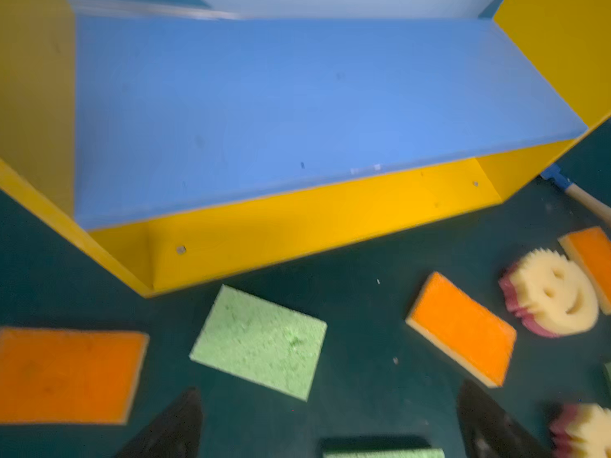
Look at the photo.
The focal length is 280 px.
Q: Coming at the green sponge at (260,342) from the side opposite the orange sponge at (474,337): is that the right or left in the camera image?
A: left
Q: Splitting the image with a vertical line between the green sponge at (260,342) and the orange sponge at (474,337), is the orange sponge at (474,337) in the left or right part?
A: right
